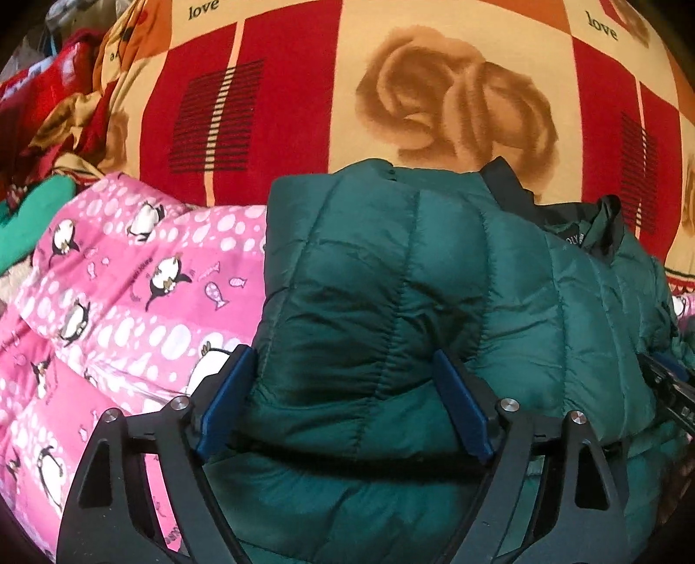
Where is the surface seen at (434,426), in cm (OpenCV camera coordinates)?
(3.4, 5.4, 8.8)

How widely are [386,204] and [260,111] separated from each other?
0.185m

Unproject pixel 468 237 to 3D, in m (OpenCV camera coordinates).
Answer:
(0.067, -0.026, 0.134)

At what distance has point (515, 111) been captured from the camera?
17.0cm

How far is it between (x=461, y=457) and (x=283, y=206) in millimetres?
156

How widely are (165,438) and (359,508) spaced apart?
0.072 m

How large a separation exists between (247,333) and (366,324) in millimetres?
80

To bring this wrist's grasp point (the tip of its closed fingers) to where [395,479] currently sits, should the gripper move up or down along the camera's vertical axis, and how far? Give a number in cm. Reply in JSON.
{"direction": "down", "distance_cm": 4.0}

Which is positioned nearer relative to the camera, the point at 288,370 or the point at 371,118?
the point at 288,370

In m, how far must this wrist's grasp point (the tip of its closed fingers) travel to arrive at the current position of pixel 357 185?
0.096

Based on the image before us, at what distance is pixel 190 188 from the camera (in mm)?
256

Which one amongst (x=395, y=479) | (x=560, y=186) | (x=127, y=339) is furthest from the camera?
(x=560, y=186)

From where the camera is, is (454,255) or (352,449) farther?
(454,255)

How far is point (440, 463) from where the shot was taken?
0.274 feet

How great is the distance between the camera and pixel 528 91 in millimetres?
157

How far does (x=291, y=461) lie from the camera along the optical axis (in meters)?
0.087

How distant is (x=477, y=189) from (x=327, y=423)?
0.196 meters

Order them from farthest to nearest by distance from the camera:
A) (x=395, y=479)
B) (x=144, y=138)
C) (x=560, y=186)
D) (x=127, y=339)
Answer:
1. (x=144, y=138)
2. (x=560, y=186)
3. (x=127, y=339)
4. (x=395, y=479)

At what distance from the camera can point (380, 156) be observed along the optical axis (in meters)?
0.213

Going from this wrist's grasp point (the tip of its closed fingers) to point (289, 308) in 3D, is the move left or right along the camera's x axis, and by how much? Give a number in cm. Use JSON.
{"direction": "left", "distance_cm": 2.2}

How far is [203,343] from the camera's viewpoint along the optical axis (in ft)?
0.462

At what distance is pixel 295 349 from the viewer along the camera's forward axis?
9.8 cm

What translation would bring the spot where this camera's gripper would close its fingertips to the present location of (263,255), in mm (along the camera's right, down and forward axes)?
(-63, -58, 72)

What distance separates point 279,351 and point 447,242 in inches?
3.79

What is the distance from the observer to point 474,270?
0.122 meters

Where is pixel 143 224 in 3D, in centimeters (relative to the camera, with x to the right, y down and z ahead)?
(-21.5, -6.6, 22.3)

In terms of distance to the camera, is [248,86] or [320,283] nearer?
[320,283]
